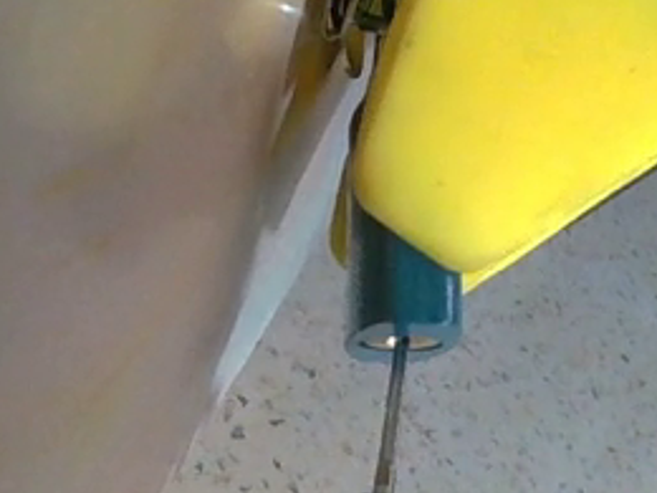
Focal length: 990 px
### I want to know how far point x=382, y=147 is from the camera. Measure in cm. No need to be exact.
Approx. 9cm

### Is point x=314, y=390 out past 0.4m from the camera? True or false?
False

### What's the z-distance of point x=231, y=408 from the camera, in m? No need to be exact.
Approx. 0.24m

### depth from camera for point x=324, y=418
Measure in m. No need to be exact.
Approx. 0.25m

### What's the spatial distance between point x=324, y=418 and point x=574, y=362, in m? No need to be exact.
Approx. 0.11m

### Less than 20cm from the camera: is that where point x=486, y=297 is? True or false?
False

